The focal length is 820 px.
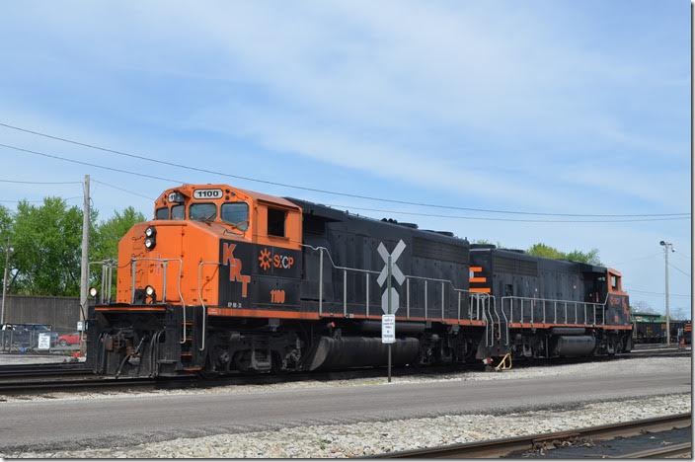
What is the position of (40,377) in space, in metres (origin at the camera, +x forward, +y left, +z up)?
(18.48, 6.90, -3.30)

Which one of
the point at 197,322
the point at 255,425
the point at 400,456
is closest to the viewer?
the point at 400,456

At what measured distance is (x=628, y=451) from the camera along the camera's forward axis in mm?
9711

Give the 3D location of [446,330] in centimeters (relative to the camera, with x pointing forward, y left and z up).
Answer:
(2473, -299, -299)

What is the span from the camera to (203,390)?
1595 cm

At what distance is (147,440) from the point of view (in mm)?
9586

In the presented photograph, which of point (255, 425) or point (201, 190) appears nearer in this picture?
point (255, 425)

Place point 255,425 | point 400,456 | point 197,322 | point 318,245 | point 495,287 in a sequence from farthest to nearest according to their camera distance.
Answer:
point 495,287 → point 318,245 → point 197,322 → point 255,425 → point 400,456

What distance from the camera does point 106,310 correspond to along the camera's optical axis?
668 inches

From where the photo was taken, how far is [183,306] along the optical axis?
52.7 ft

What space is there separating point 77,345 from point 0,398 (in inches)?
1457

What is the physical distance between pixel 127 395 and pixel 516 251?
19071mm

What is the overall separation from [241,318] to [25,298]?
48447 millimetres

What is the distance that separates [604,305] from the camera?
34.7 metres

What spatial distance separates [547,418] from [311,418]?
376cm

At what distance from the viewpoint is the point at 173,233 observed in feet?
56.7

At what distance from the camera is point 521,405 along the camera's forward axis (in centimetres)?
1440

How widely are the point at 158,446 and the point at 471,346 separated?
18.4m

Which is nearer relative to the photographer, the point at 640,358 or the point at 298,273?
the point at 298,273

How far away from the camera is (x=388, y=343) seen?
19.5 metres

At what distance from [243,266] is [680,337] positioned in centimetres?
5729

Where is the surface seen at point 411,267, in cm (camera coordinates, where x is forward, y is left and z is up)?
(2358, -183, -103)

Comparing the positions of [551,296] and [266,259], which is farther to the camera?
[551,296]
